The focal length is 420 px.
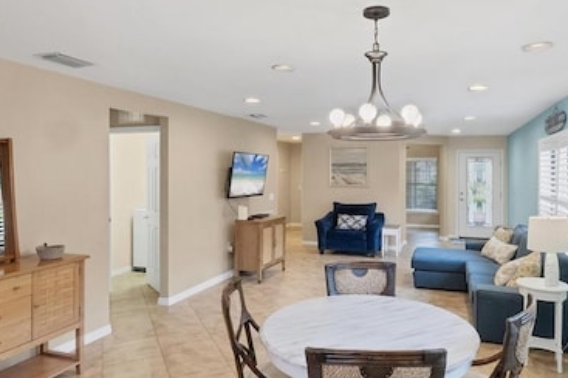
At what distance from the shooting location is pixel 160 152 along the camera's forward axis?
5179 millimetres

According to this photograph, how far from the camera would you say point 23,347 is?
3.08m

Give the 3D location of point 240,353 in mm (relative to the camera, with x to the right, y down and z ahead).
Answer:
(-200, 799, 2151)

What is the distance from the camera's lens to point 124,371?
358cm

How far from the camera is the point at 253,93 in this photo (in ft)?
14.6

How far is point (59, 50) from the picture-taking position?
9.84 feet

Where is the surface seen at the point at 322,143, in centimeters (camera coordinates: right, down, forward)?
(88, -102, 908)

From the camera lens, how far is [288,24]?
2.32 m

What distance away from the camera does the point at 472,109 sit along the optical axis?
17.3 ft

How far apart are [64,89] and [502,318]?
173 inches

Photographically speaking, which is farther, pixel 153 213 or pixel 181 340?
pixel 153 213

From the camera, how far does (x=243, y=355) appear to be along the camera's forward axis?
216cm

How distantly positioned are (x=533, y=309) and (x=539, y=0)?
1.45 m

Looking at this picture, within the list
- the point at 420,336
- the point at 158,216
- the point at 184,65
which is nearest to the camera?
the point at 420,336

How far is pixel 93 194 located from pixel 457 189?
797 cm

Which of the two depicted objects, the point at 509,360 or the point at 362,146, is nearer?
the point at 509,360

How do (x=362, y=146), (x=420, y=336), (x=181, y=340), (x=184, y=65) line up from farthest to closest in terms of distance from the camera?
(x=362, y=146), (x=181, y=340), (x=184, y=65), (x=420, y=336)

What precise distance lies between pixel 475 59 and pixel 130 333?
13.1 feet

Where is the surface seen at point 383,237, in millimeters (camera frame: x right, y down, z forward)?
(1938, 916, 8064)

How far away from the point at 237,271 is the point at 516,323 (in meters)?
5.08

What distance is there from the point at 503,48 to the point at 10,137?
3.67m

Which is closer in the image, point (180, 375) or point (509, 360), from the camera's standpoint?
point (509, 360)

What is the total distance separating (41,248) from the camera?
3365 mm
